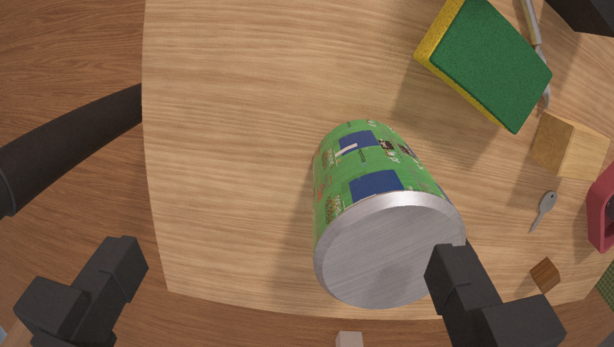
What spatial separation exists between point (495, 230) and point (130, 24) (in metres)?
1.017

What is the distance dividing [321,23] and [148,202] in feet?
3.446

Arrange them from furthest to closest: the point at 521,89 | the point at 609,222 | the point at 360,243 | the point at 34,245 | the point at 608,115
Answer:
the point at 34,245
the point at 609,222
the point at 608,115
the point at 521,89
the point at 360,243

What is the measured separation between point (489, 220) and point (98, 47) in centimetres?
110.6

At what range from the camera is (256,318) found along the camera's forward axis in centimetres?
129.0

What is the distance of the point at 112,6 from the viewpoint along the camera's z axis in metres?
0.671

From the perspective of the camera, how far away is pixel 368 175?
0.415 feet

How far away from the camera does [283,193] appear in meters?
0.233

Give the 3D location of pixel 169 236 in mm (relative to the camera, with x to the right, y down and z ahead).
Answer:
(-136, 62, 259)

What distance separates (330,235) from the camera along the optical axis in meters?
0.116

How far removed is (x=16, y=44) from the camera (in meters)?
0.680

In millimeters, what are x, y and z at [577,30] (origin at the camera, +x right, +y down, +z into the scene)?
(235, -125, 151)

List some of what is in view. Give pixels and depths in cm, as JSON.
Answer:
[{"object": "can", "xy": [376, 217], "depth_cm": 11.0}, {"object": "key", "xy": [544, 206], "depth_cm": 23.4}, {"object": "sponge", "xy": [485, 61], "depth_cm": 14.7}, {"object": "cube", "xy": [545, 275], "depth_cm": 25.8}, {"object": "block", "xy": [569, 148], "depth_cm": 16.3}]

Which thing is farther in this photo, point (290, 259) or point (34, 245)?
point (34, 245)

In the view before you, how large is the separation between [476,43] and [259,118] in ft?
0.509

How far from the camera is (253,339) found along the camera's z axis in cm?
138.8

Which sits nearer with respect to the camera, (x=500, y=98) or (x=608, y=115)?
(x=500, y=98)

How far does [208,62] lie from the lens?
7.36 inches
